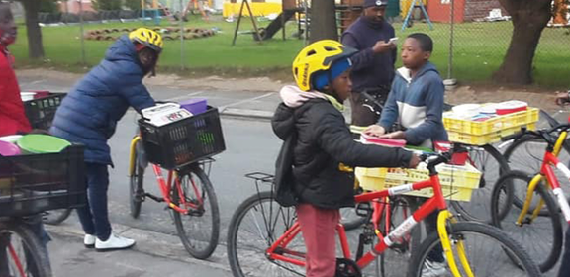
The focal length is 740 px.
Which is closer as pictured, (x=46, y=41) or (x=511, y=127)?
(x=511, y=127)

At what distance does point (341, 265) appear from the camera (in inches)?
167

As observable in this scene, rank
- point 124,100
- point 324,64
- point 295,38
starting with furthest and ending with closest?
point 295,38, point 124,100, point 324,64

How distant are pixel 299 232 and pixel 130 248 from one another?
2.10 meters

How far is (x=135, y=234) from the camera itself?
21.2 ft

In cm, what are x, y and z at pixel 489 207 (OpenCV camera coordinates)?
(164, 55, 588)

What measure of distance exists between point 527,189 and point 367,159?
180 centimetres

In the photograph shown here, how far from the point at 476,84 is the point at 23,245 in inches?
443

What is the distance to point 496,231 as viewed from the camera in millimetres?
3591

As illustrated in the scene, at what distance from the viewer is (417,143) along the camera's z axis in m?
4.97

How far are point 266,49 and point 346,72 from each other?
1993 cm

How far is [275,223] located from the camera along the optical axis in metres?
4.64

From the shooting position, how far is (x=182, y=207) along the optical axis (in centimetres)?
583

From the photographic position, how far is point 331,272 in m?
4.04

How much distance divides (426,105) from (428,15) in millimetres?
24589

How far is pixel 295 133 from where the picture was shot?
3.93m

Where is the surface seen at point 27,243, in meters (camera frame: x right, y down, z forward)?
(-1.37, 0.56, 4.01)

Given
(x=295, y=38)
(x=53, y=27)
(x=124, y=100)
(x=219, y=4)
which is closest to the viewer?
(x=124, y=100)

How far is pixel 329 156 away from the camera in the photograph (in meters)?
3.90

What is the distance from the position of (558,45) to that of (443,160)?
1344cm

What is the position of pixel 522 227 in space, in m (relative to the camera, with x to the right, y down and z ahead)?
(1.68, 0.63, 5.18)

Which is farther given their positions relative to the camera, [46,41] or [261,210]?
[46,41]
